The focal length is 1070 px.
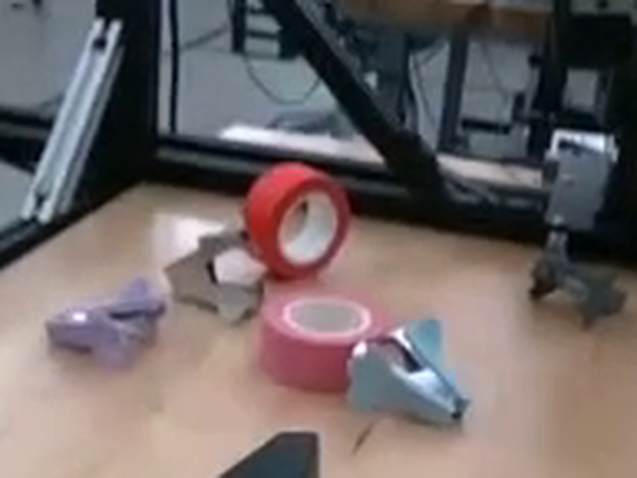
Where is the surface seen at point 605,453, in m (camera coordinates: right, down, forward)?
(0.127, 0.095, 0.460)

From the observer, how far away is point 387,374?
1.559ft

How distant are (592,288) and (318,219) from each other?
16.3 centimetres

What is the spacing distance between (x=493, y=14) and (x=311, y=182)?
1.35 meters

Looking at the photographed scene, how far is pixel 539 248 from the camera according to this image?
2.301 feet

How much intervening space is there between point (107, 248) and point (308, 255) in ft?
0.40

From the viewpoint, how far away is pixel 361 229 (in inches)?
27.99

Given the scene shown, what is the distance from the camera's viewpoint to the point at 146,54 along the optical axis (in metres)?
0.76

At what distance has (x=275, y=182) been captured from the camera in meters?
0.60

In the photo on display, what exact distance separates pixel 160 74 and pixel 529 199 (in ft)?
0.90

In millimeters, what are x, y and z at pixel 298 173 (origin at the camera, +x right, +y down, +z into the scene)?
(-10, -36, 610)

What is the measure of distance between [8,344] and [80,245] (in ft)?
0.45

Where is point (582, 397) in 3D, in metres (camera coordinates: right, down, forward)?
(0.128, 0.077, 0.507)

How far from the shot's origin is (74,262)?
0.63 meters

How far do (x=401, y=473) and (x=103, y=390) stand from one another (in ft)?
0.46

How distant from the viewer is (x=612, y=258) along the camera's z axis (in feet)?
2.25

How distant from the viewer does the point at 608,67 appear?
0.55 meters

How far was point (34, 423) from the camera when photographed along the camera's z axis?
45.2 centimetres
